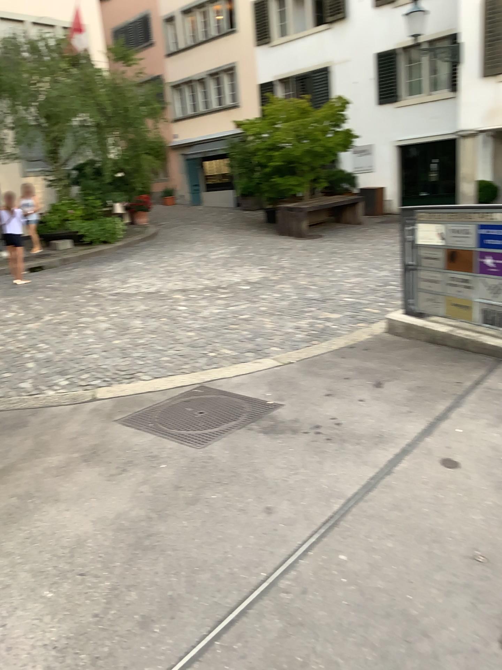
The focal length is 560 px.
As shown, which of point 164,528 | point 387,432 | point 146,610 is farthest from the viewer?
point 387,432

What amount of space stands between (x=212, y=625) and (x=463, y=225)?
12.1 feet

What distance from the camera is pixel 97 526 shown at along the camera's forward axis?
249 centimetres

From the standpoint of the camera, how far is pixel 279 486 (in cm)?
270

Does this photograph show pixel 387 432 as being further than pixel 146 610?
Yes

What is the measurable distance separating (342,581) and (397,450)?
1.08 metres

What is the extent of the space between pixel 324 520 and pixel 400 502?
36cm

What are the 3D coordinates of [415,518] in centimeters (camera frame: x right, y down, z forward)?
(69, 78, 235)

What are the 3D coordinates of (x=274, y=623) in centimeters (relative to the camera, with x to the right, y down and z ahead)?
(7, 96, 185)

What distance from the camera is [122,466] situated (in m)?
3.06

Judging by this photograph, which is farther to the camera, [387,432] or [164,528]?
[387,432]

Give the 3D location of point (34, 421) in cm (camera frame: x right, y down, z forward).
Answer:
(-150, 61, 383)

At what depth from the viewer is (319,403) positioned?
3.78 metres

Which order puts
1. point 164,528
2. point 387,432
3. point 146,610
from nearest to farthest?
1. point 146,610
2. point 164,528
3. point 387,432

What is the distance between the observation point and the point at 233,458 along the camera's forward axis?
3.06m

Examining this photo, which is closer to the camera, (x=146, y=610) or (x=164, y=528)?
(x=146, y=610)

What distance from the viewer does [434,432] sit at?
313 cm

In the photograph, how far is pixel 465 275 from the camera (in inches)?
177

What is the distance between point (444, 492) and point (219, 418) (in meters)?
1.59

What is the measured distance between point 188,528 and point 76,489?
2.48 ft

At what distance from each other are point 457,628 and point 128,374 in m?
3.51

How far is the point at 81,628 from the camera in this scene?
1896 mm

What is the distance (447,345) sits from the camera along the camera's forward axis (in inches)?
186
